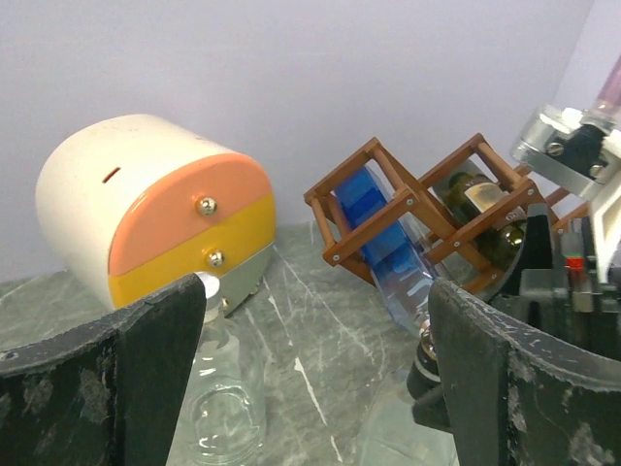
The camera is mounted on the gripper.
In the left-right direction, the blue bottle at [380, 240] is displaced from the claw by 2.4 inches to the right.
For the fingertips to be even with the blue bottle at [380, 240], the arm must advance 9.1 inches.
